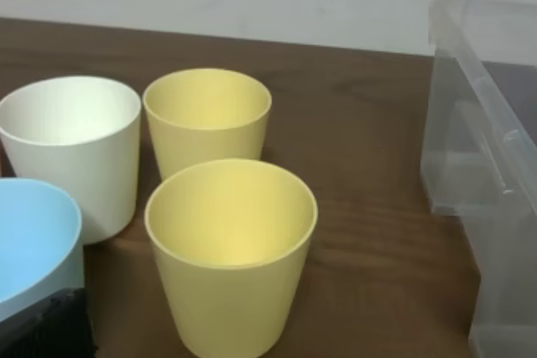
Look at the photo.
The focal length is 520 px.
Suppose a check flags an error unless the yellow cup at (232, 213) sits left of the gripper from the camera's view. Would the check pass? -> yes
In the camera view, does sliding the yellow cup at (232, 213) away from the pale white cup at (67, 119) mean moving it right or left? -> right
